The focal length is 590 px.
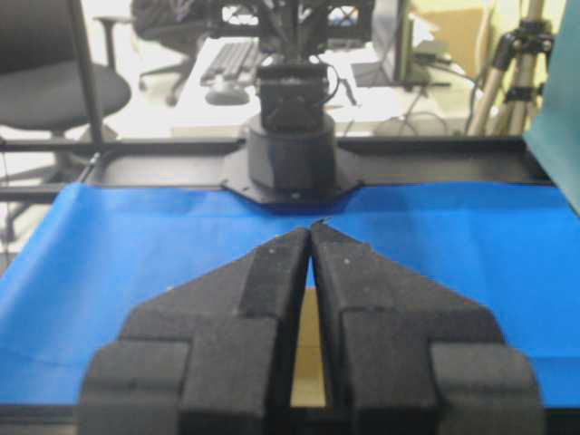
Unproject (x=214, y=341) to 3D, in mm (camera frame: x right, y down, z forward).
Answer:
(-10, 16, 84)

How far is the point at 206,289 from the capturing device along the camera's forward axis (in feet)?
0.329

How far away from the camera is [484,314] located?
0.302ft

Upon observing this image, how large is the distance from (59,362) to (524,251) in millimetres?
480

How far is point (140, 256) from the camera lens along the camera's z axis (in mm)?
655

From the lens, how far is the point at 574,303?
561 mm

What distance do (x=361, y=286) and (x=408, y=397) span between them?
0.102 ft

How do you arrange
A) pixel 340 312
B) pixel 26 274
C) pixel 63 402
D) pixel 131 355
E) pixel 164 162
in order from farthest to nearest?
pixel 164 162 → pixel 26 274 → pixel 63 402 → pixel 340 312 → pixel 131 355

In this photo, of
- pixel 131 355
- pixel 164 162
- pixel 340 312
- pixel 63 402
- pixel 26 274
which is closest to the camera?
pixel 131 355

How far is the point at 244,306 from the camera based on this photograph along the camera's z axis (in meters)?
0.098

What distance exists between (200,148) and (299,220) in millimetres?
250

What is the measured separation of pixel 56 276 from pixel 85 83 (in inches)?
13.47

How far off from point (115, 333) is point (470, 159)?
82.4cm

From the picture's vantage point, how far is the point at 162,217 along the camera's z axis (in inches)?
28.65

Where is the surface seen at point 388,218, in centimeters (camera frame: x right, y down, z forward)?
(12.0, -0.8, 69.3)

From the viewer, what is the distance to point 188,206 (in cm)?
74.9

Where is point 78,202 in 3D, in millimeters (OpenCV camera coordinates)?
(-264, -29, 747)

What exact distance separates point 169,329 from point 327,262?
0.043 meters

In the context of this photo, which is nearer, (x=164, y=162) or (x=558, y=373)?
(x=558, y=373)

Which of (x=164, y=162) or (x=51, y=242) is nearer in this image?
(x=51, y=242)

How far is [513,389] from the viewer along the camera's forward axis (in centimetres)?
7.8

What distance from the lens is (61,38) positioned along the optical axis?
2405 millimetres

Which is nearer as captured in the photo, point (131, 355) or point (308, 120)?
point (131, 355)
